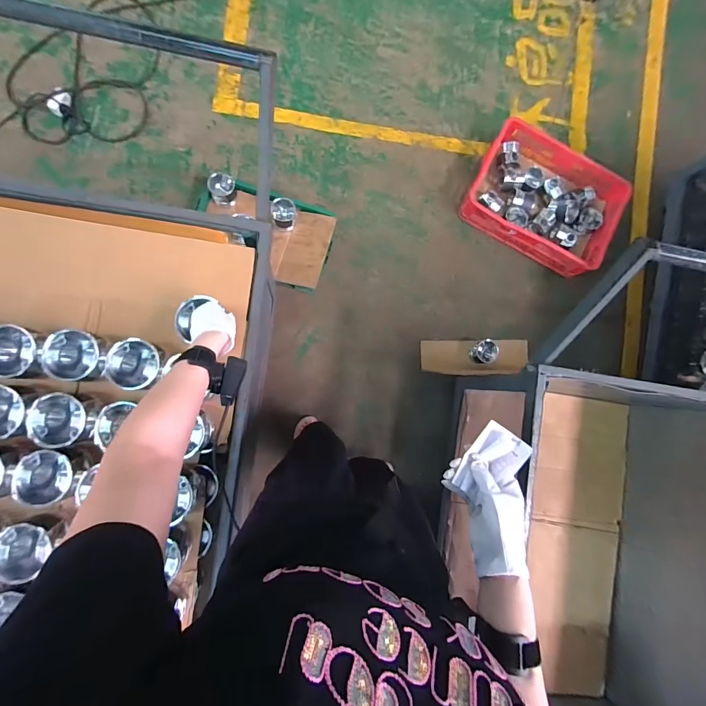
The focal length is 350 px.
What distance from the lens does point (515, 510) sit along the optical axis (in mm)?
428

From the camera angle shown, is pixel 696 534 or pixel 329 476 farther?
pixel 696 534

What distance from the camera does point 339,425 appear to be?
4.716ft

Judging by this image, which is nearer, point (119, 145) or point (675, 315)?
point (675, 315)

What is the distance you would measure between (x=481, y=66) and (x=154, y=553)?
79.78 inches

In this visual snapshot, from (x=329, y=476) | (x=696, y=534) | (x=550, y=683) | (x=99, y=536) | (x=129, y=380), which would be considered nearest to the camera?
(x=99, y=536)

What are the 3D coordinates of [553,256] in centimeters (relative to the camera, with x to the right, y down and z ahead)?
(84.2, -40.6, 148.3)

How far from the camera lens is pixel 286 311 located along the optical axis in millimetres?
1385

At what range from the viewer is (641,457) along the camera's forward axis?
1239 millimetres

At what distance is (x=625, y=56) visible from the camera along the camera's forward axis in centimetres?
151.6

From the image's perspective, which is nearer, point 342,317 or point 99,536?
point 99,536

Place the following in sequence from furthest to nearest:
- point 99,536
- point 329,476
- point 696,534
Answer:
1. point 696,534
2. point 329,476
3. point 99,536

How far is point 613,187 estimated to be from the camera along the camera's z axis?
4.831ft

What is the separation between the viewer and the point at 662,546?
3.611ft

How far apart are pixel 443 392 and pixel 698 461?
77.9 cm

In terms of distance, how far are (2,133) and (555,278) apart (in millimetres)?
2270

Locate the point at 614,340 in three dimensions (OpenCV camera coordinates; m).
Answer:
(1.208, -0.057, 1.633)

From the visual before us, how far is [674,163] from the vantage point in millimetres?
1527

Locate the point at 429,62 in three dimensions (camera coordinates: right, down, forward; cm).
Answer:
(33.3, -126.1, 153.6)

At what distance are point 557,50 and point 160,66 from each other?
5.418 feet

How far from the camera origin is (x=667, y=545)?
3.558ft

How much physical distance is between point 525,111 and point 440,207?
601mm

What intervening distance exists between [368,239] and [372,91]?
643mm
